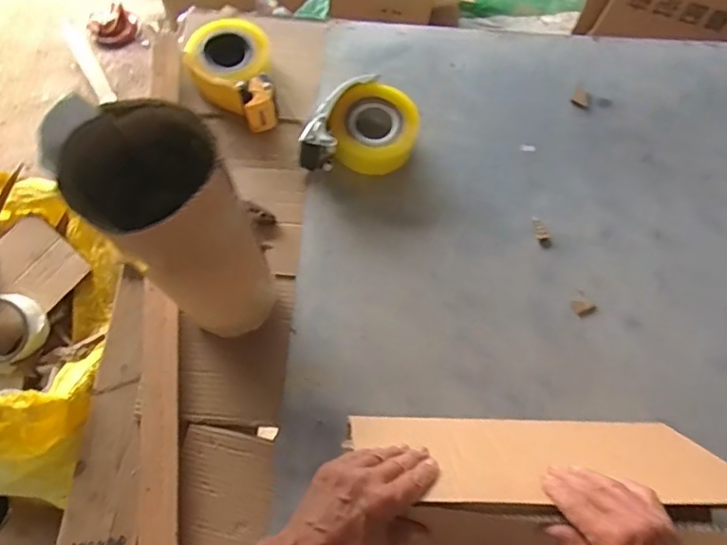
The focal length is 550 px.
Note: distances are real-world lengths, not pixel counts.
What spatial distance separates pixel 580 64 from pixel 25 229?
87.9cm

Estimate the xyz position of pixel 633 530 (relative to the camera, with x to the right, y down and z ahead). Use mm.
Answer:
(209, 200, 433)

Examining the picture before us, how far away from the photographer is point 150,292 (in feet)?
2.34

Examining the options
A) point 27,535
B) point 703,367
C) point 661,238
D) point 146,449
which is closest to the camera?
point 146,449

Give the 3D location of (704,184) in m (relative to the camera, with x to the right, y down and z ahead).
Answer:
(0.497, -0.128, 0.823)

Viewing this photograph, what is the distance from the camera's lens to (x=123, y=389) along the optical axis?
2.242ft

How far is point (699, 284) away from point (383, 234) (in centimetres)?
43.4

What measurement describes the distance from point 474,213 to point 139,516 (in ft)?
1.87

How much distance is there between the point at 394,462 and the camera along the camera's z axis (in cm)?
50.4

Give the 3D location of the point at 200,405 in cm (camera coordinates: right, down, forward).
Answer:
(-20.1, 16.5, 68.0)

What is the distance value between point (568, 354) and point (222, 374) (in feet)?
1.46

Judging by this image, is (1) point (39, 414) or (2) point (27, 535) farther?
(2) point (27, 535)

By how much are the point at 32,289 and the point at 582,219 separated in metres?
0.79

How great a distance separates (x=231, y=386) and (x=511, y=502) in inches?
14.27

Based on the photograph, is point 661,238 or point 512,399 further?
point 661,238

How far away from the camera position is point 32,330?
0.72 meters

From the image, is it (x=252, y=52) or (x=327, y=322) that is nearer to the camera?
(x=327, y=322)

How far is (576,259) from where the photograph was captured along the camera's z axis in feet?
2.53

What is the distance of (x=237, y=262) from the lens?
1.748ft

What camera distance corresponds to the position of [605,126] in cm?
85.3

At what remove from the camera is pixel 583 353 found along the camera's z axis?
72.3cm

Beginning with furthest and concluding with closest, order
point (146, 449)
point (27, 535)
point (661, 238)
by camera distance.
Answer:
point (27, 535), point (661, 238), point (146, 449)

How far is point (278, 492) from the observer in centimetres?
64.1
